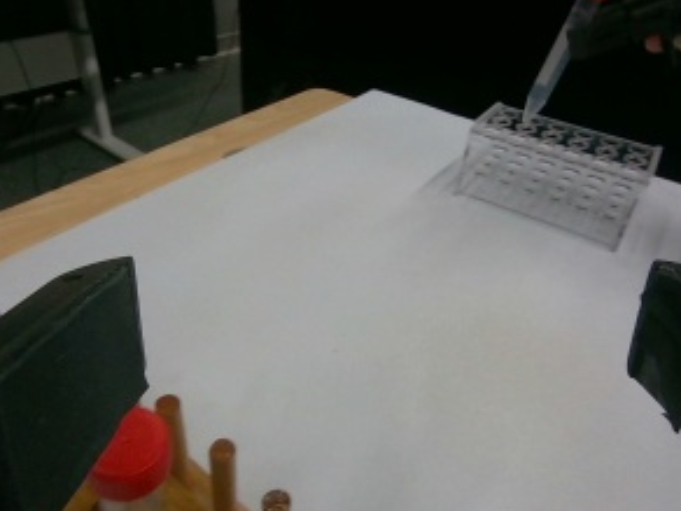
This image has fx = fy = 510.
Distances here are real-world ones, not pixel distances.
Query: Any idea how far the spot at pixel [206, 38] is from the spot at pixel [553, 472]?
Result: 106.4 in.
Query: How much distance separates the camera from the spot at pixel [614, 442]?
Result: 11.4 in.
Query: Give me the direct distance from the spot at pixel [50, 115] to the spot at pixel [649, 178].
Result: 85.3 in.
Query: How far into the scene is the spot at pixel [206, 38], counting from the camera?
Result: 100.6 in.
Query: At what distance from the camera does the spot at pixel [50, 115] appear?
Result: 78.4 in.
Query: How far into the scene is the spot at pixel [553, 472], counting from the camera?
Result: 10.6 in.
